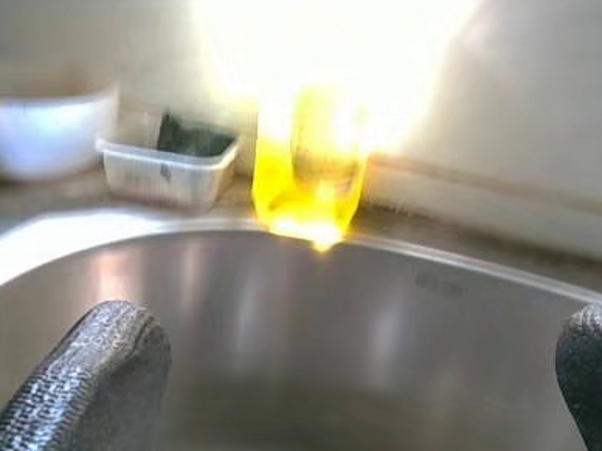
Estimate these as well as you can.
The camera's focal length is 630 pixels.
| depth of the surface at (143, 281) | 37.5 cm |
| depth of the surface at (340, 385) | 42.7 cm |
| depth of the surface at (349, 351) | 42.0 cm |
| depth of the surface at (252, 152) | 45.0 cm |
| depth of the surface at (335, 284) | 40.9 cm |
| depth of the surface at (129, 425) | 8.0 cm |
